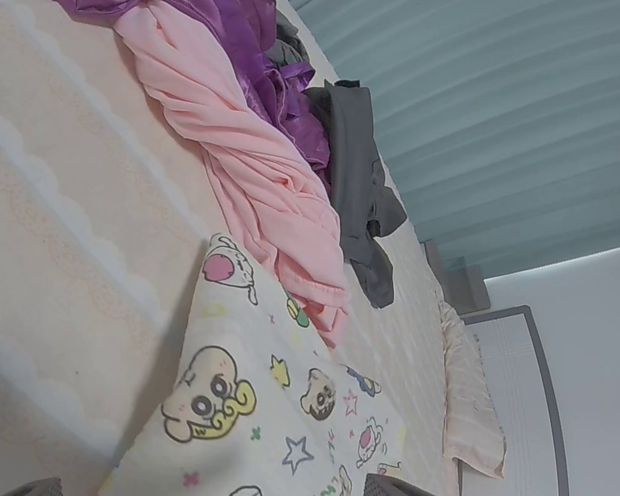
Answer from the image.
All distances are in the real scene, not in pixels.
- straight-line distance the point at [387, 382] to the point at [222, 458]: 43.3 cm
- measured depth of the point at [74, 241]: 13.3 cm
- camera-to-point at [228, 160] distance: 24.5 cm
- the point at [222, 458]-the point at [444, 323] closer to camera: the point at [222, 458]
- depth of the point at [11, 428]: 7.4 cm
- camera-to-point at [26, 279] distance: 10.5 cm
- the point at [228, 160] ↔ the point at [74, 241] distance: 13.8 cm
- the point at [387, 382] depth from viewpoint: 50.6 cm
